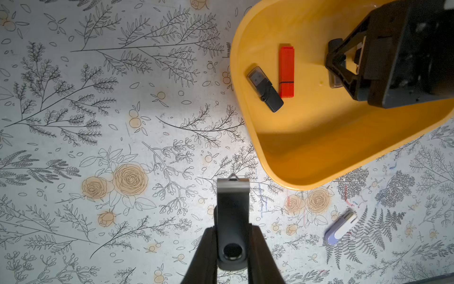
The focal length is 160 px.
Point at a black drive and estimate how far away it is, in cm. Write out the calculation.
Location: (265, 89)
Edges: (252, 70), (278, 110)
Apparent size = √((278 - 252)² + (110 - 70)²) = 48 px
Real size ≈ 5.4 cm
Distance = focal length · real size / apparent size = 160 · 5.4 / 48 = 18.0 cm
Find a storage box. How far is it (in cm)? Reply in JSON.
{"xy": [319, 142], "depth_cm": 21.9}
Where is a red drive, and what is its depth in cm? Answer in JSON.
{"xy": [286, 72], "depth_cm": 19.3}
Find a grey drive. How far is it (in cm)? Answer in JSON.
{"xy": [232, 208], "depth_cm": 7.8}
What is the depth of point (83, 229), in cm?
19.5
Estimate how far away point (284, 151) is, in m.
0.216
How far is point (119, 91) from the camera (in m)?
0.177
